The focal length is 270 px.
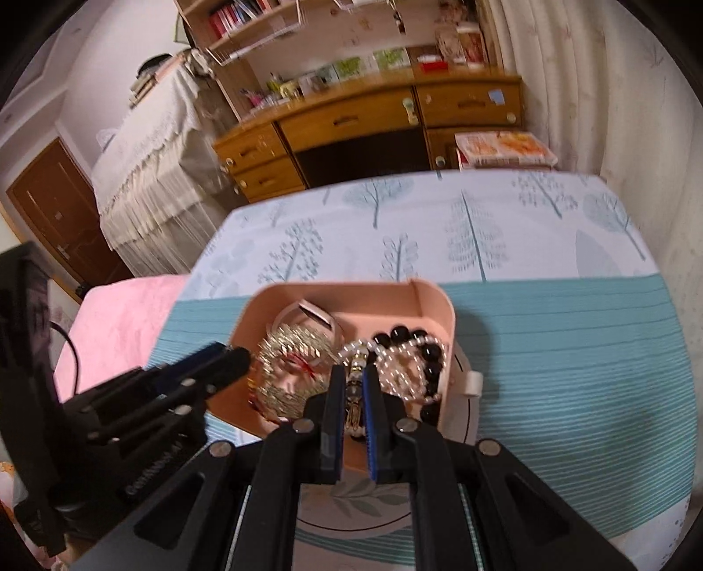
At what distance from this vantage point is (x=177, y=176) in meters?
0.933

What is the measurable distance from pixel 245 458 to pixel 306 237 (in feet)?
0.993

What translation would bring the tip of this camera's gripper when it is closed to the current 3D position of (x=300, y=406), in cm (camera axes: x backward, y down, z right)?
(-5.4, 3.9, -3.9)

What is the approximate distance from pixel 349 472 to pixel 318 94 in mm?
1115

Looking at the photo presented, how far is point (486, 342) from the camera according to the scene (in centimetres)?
18.8

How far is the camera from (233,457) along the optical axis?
0.205 ft

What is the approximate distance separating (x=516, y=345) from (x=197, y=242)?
153.5 cm

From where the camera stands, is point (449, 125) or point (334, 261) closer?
point (334, 261)

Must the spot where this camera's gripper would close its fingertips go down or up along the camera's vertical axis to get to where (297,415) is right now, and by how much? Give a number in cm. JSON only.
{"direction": "down", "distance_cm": 4.5}

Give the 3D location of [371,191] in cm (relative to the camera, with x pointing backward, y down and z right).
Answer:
(-35.5, -15.5, 2.6)

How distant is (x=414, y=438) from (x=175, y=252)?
1.713 metres

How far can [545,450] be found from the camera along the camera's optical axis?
12.6 centimetres

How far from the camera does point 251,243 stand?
14.94 inches

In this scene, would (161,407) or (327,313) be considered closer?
(161,407)

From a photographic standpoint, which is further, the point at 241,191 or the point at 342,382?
the point at 241,191

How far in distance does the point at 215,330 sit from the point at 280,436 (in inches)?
10.42

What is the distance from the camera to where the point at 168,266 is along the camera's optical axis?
4.883 ft

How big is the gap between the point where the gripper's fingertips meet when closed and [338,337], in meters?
0.089

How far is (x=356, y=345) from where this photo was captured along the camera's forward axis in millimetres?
202

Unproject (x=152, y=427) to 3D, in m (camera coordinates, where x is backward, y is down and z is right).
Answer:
(-0.081, 0.053, -0.085)

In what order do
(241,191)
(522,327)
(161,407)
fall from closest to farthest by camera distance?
(161,407), (522,327), (241,191)

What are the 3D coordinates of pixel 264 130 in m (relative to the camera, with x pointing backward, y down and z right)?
(-0.813, -0.642, -0.330)

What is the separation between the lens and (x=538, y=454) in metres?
0.127

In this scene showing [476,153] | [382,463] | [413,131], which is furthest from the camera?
[413,131]

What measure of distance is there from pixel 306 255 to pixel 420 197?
159 millimetres

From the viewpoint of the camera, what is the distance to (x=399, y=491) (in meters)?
0.147

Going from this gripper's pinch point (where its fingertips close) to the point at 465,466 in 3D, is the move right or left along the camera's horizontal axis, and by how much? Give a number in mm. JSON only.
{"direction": "right", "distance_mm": 32}
